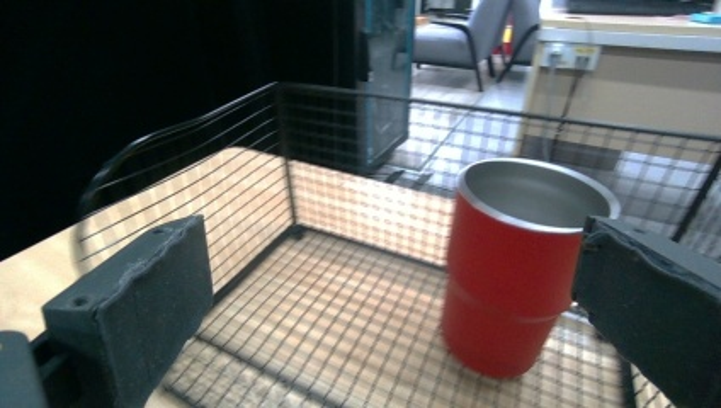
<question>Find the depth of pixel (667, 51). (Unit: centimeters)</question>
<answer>114.0 cm</answer>
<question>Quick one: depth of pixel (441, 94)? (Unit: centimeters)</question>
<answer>288.8 cm</answer>
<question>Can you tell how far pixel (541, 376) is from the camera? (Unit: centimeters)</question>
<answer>26.0 cm</answer>
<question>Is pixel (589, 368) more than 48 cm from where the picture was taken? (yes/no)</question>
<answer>No</answer>
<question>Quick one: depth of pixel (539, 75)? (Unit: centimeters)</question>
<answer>130.7 cm</answer>
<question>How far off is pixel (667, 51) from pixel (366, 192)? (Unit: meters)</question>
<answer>1.240 m</answer>
